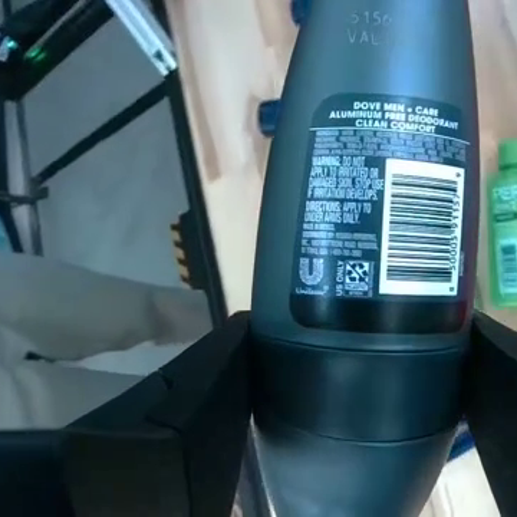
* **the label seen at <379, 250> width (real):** 2.8 cm.
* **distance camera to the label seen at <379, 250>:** 7.9 cm.
